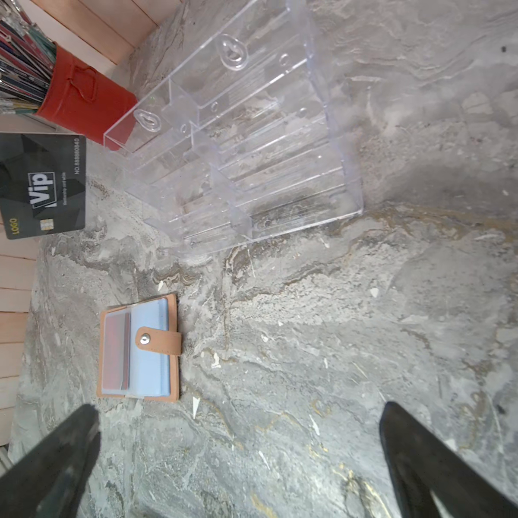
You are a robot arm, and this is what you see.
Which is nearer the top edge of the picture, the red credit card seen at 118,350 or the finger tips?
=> the red credit card seen at 118,350
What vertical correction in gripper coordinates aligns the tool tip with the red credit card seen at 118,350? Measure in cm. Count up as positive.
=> -17.9
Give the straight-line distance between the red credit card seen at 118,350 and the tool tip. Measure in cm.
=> 32.3
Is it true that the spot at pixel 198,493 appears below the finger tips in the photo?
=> yes
